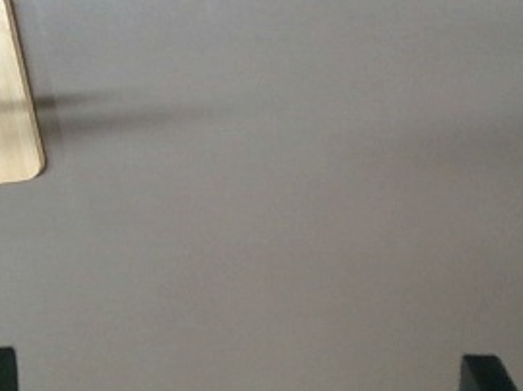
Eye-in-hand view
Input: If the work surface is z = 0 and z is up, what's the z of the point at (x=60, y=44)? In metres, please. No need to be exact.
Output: Roughly 0.00 m
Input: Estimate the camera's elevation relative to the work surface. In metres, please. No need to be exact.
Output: Roughly 0.62 m
